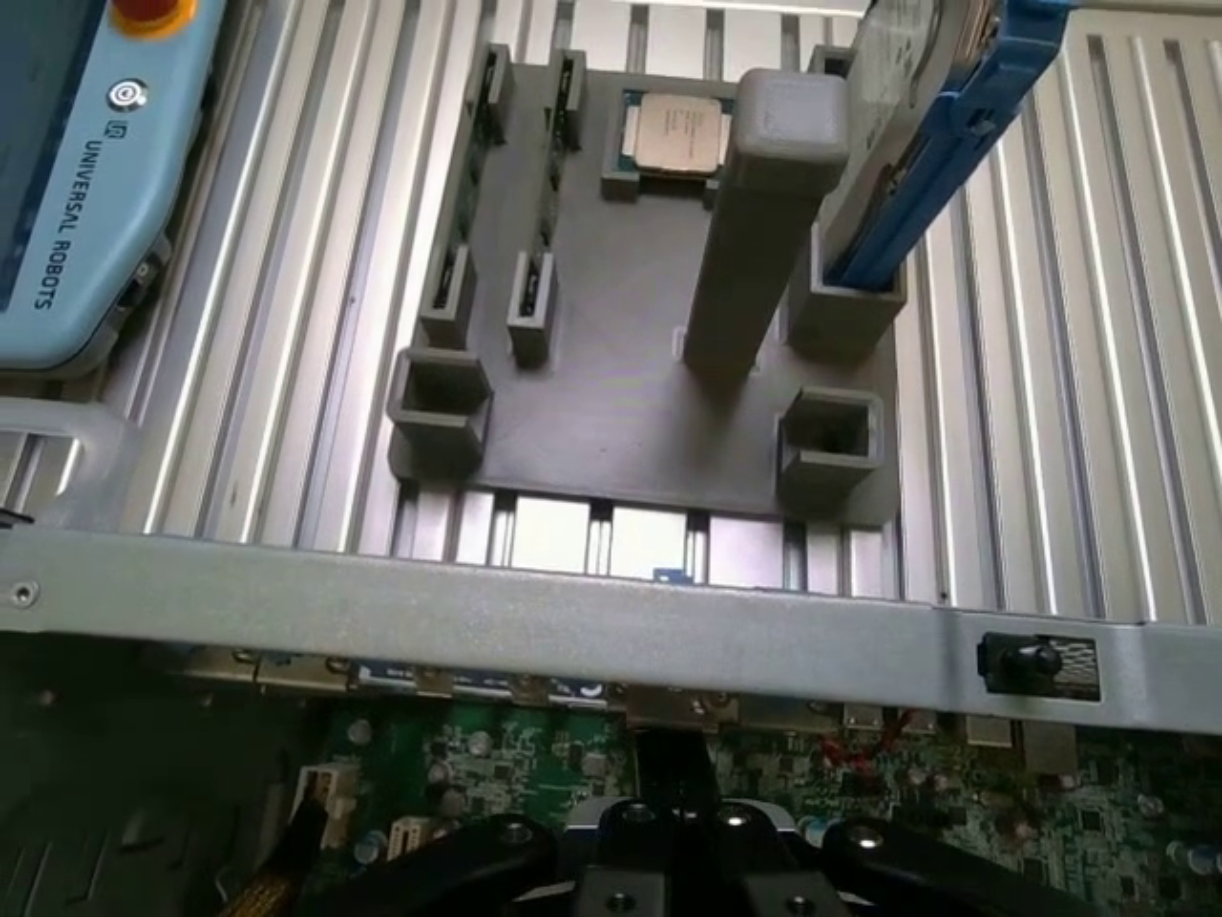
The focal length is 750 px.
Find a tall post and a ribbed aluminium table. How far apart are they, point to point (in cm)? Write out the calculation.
Tall post: at (764, 211), depth ~ 21.6 cm
Ribbed aluminium table: at (1070, 381), depth ~ 33.3 cm
Offset across the image ~ 16.5 cm
Depth offset = 33.3 - 21.6 = 11.7 cm
Straight-line distance = sqrt(offset across the image**2 + depth offset**2) = sqrt(16.5**2 + 11.7**2) = 20.2 cm
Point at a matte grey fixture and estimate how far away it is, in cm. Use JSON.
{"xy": [613, 365], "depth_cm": 32.2}
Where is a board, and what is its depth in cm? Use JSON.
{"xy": [478, 755], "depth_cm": 25.6}
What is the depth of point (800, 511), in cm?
30.2
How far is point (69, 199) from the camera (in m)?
0.31
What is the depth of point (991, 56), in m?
0.19
